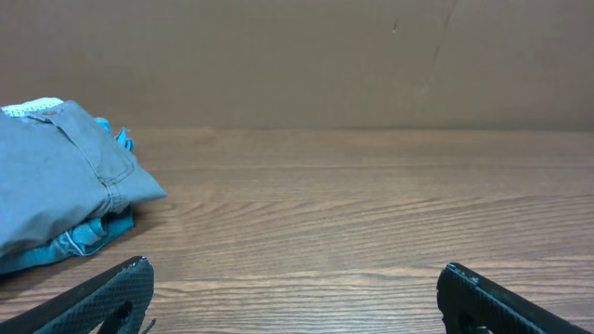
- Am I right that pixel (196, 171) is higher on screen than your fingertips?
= yes
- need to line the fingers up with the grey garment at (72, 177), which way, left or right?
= left
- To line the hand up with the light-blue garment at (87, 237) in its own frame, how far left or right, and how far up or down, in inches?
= 7.9 left, then 4.4 down
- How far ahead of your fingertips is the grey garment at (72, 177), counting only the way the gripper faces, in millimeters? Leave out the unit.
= 182
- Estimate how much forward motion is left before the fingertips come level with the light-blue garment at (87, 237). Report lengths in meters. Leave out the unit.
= 0.155
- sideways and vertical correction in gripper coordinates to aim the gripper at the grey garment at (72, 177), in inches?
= 8.5 left, then 2.5 down
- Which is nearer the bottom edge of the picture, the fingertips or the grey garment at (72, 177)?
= the fingertips
